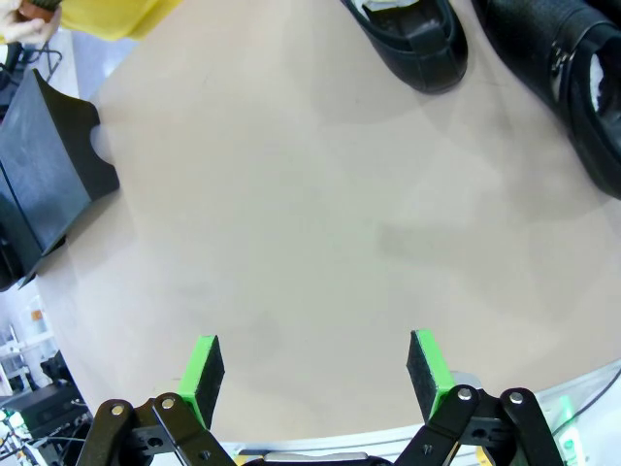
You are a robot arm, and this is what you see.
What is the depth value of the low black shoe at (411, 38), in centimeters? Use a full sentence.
Looking through the camera, the low black shoe at (411, 38) is about 19.4 centimetres away.

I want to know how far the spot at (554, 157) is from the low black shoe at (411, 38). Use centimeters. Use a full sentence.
The distance separating the spot at (554, 157) and the low black shoe at (411, 38) is roughly 16.9 centimetres.

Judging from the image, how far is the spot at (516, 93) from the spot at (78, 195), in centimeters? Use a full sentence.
The vector from the spot at (516, 93) to the spot at (78, 195) has a length of 53.3 centimetres.

